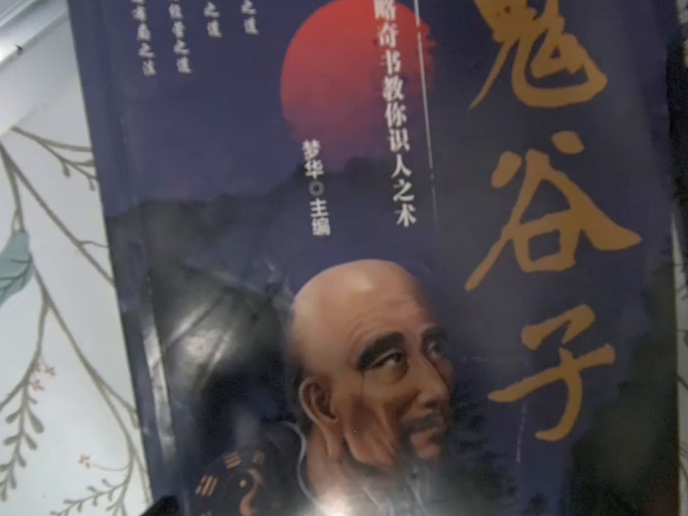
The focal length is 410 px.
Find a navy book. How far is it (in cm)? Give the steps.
Position in the image: (378, 94)
Edge pixels: (117, 282), (672, 282)
Size in the image = 672 - 117 = 555 px
True size ~ 14.4 cm
Distance = focal length * true size / size in the image = 410 * 14.4 / 555 = 10.6 cm
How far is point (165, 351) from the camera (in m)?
0.101
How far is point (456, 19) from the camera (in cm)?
10.0
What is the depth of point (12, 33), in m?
0.110
